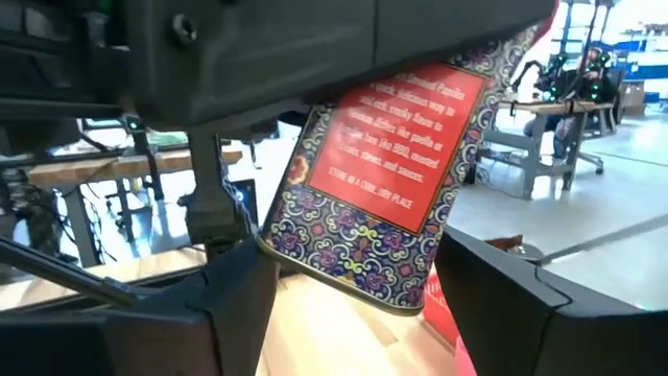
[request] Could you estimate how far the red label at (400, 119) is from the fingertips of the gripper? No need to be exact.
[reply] 2in
